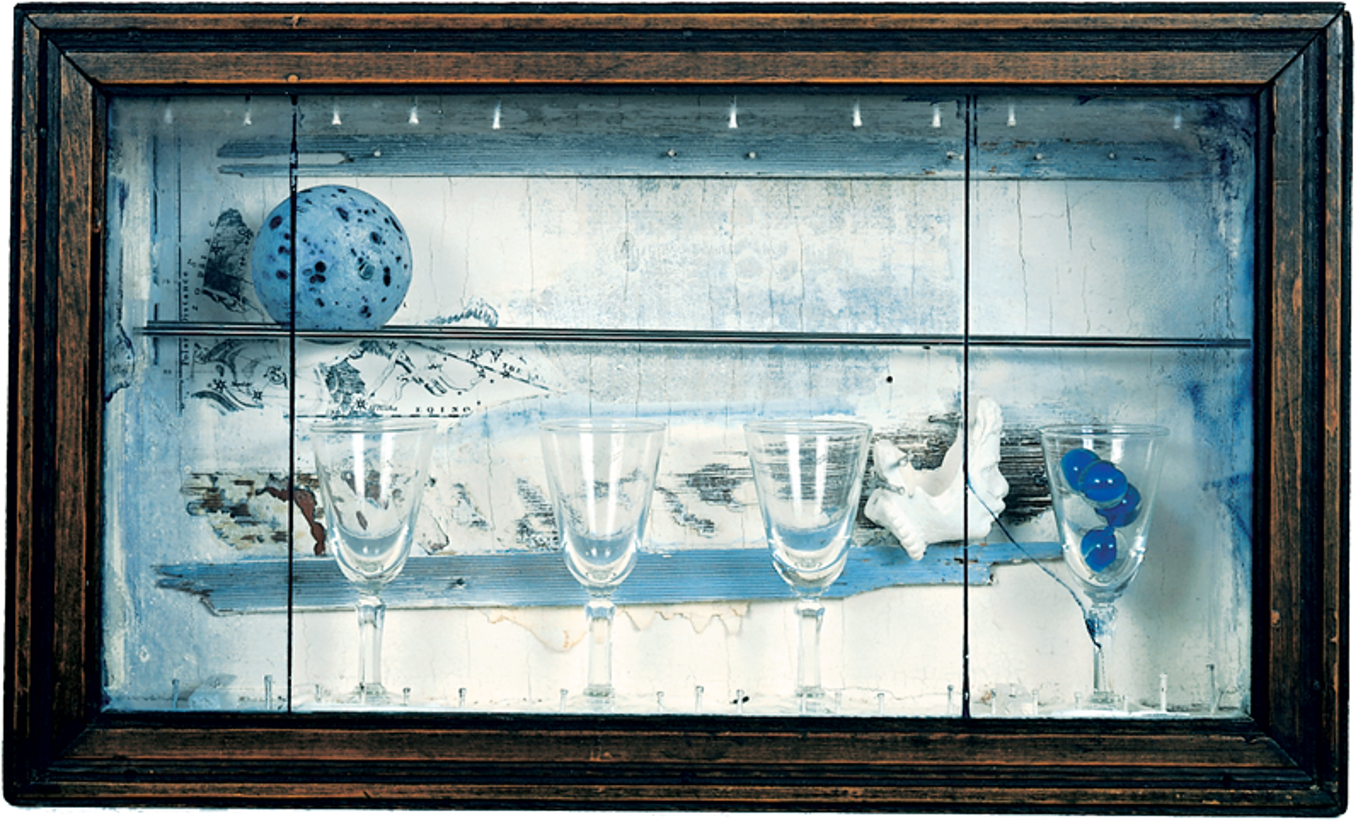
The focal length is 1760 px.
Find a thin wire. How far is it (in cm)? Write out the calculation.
Location: (963, 428)
Edge pixels: (963, 714), (968, 101)
Apparent size = √((968 − 963)² + (714 − 101)²) = 613 px
True size ≈ 19.5 cm
Distance from the camera = focal length × true size ÷ apparent size = 1760 × 19.5 ÷ 613 = 56.0 cm
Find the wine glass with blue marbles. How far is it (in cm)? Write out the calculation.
Location: (1103, 516)
Edge pixels: (1099, 707), (1103, 428)
Apparent size = √((1103 − 1099)² + (707 − 428)²) = 279 px
True size ≈ 8.6 cm
Distance from the camera = focal length × true size ÷ apparent size = 1760 × 8.6 ÷ 279 = 54.3 cm
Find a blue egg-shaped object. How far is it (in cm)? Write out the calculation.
Location: (333, 261)
Edge pixels: (251, 256), (411, 266)
Apparent size = √((411 − 251)² + (266 − 256)²) = 160 px
True size ≈ 4.9 cm
Distance from the camera = focal length × true size ÷ apparent size = 1760 × 4.9 ÷ 160 = 53.9 cm
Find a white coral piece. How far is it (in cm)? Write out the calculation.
Location: (943, 488)
Edge pixels: (886, 528), (1002, 435)
Apparent size = √((1002 − 886)² + (528 − 435)²) = 149 px
True size ≈ 4.8 cm
Distance from the camera = focal length × true size ÷ apparent size = 1760 × 4.8 ÷ 149 = 56.7 cm
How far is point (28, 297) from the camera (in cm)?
51.8
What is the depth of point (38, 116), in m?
0.52
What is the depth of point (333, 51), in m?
0.52
